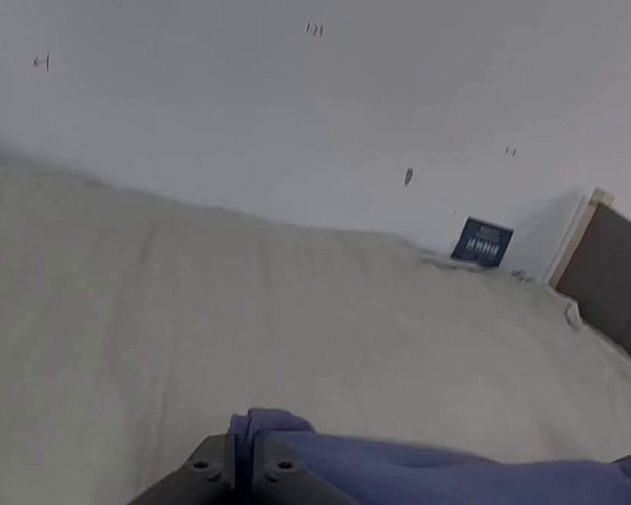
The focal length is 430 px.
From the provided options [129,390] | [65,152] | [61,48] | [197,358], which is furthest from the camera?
[65,152]

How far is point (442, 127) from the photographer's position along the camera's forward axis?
1.05 meters

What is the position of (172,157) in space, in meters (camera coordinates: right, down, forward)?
(-0.348, -0.235, 0.992)

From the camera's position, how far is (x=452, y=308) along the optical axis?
0.89 metres

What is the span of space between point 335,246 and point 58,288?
24.19 inches

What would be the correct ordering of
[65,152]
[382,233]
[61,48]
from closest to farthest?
[61,48], [65,152], [382,233]

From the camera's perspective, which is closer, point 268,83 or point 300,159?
point 268,83

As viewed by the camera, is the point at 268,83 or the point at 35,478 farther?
the point at 268,83

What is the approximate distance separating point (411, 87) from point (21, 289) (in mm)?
937

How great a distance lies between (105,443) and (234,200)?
0.77 m

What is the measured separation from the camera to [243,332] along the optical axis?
618 millimetres

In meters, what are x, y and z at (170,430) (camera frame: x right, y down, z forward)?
(-0.155, 0.198, 0.425)

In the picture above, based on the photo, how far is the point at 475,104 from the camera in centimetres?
102.8

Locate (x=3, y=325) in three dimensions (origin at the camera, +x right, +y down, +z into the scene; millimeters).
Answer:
(-402, 97, 449)

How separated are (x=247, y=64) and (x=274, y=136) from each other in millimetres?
186

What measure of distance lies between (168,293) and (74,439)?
0.30m

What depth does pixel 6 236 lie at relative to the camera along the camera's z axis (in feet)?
2.00

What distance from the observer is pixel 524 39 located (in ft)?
3.14

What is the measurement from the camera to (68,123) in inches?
35.80

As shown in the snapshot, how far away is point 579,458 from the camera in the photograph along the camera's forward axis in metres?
0.57

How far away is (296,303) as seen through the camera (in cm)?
73.4

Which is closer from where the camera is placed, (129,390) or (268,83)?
(129,390)

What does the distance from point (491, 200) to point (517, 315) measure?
361mm
